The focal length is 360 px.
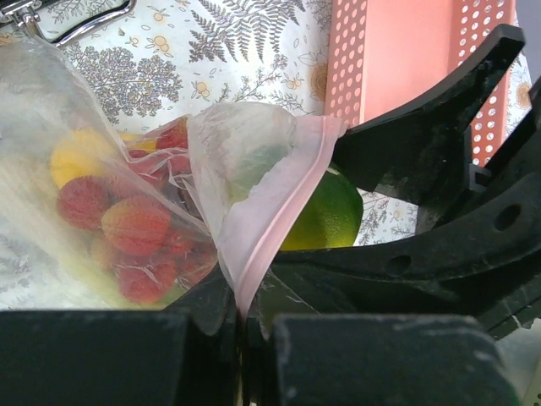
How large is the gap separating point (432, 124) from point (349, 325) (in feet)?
0.582

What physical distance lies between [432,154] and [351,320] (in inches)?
7.32

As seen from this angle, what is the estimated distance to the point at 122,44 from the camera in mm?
346

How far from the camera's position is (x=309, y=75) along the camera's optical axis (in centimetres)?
43.3

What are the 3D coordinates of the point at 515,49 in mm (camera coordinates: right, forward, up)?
(103, 158, 64)

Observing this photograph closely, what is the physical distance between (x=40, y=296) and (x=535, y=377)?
721 mm

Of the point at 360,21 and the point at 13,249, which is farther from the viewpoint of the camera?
the point at 360,21

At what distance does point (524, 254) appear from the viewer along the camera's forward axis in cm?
8.4

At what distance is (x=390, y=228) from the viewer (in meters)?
0.485

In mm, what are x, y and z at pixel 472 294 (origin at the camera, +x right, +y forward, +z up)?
(57, 105, -26)

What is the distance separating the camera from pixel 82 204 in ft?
0.788

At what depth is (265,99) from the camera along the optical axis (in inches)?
16.07

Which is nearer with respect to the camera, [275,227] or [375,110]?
[275,227]

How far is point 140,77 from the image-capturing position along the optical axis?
353mm

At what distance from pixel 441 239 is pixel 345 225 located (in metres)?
0.076

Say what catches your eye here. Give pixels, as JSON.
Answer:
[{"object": "pink zipper strip", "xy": [294, 194]}, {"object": "clear plastic bag", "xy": [32, 93]}]

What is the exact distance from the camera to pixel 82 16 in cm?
33.0

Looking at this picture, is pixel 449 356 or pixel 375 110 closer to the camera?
pixel 449 356
